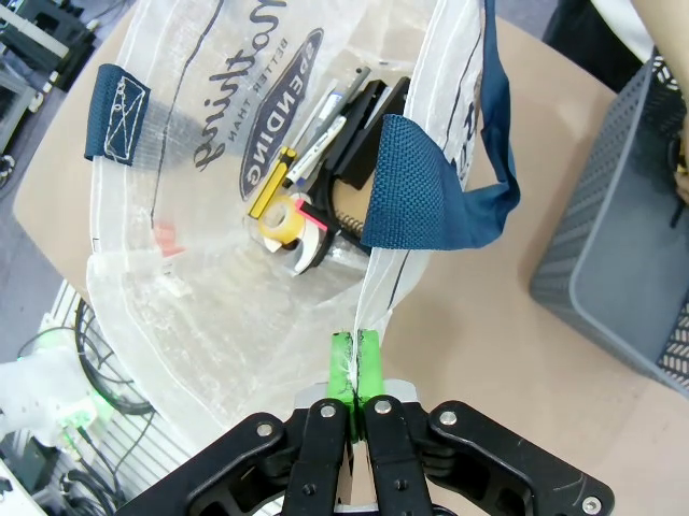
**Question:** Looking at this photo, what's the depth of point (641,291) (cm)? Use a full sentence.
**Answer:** The range from the camera to point (641,291) is 36.3 cm.

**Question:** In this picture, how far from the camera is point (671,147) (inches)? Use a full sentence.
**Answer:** The z-distance from the camera to point (671,147) is 13.9 in.

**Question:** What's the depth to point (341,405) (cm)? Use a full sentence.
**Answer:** The camera sees point (341,405) at a depth of 10.7 cm.

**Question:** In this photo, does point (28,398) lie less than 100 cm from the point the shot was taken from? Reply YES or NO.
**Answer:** YES.

